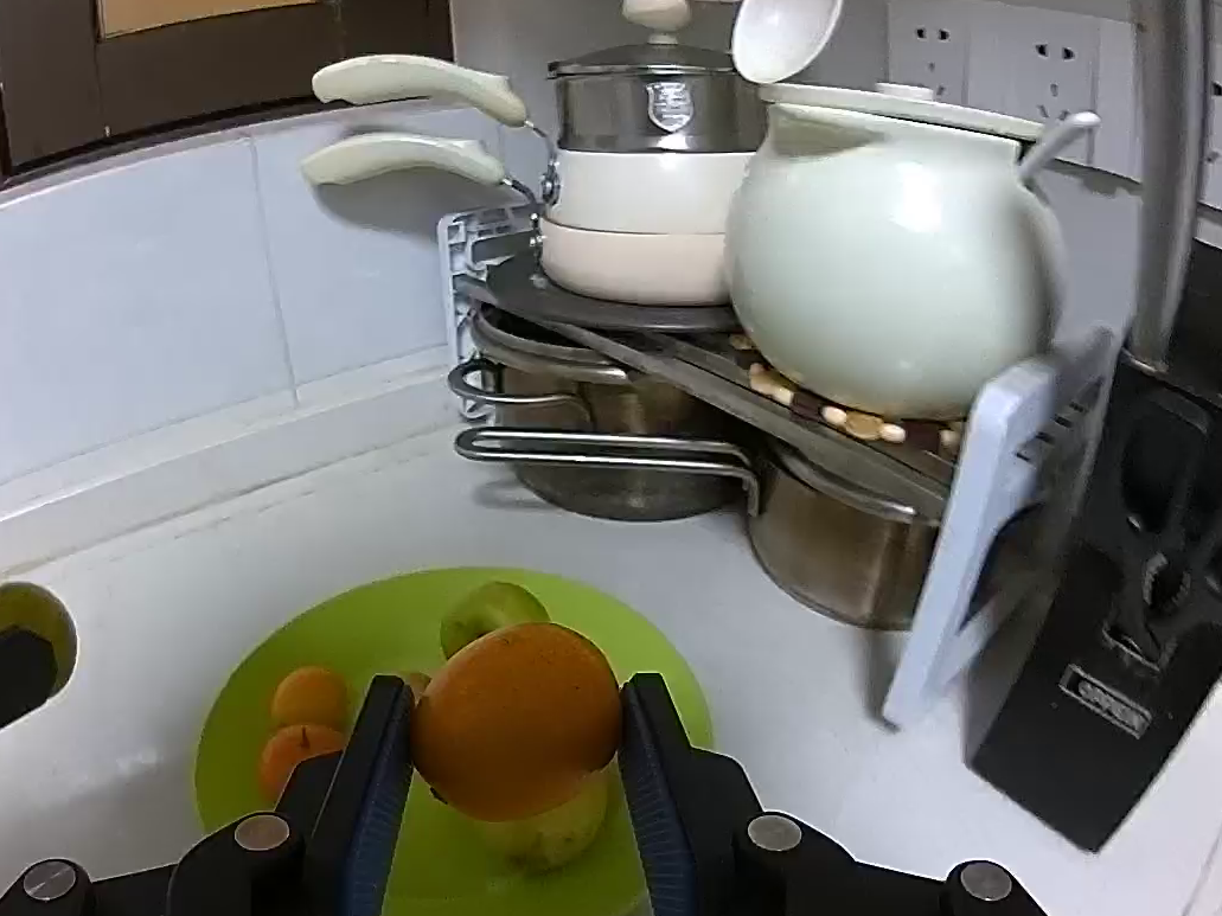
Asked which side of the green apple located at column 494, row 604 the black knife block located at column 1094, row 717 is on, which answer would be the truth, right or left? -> Right
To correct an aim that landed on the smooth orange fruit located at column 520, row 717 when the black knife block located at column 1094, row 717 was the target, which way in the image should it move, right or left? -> Right
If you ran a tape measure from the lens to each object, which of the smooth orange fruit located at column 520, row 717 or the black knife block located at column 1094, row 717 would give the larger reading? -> The black knife block
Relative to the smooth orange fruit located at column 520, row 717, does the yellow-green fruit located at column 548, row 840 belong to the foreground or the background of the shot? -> The background
